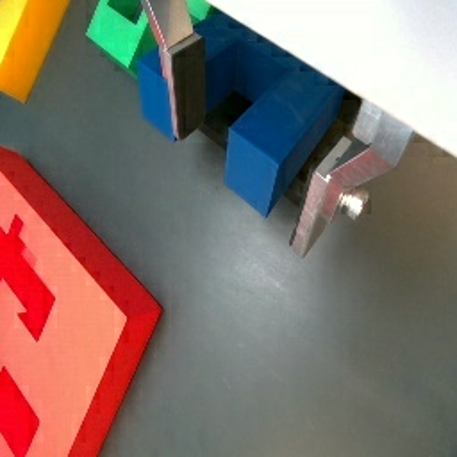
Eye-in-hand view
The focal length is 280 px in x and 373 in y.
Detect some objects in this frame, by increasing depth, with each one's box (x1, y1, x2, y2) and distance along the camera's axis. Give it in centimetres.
- red board: [0, 148, 161, 457], 21.5 cm
- green plastic block: [86, 0, 214, 77], 25.2 cm

